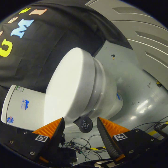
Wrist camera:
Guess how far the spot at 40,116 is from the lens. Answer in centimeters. 38.5
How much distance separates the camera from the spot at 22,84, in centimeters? 92.5
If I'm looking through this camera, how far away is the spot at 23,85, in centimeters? 92.9
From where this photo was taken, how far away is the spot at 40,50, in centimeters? 80.6
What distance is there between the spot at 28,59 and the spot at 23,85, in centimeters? 47.4
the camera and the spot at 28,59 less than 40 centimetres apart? no
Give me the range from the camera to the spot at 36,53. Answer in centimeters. 80.9
